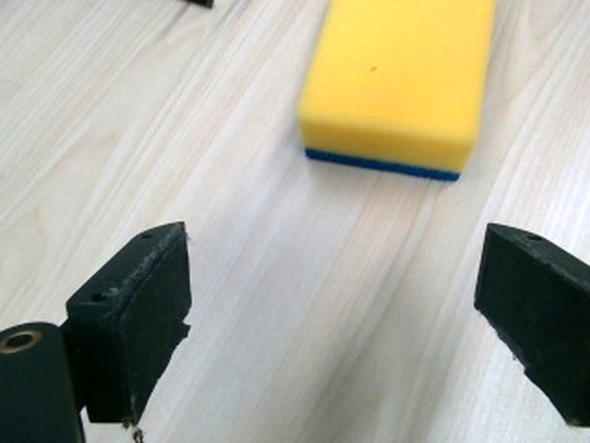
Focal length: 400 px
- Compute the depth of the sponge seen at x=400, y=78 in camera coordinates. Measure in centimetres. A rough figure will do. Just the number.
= 16
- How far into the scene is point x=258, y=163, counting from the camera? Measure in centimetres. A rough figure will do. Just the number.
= 19
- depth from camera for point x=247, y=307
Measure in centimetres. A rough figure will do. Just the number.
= 17
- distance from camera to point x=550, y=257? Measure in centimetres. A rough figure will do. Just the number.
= 8
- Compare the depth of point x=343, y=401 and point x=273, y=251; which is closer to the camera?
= point x=343, y=401
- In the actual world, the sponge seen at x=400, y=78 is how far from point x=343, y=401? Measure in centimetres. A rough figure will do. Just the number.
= 13
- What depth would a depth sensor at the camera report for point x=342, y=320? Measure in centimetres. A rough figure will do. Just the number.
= 16
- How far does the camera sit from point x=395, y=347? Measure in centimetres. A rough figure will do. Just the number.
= 15
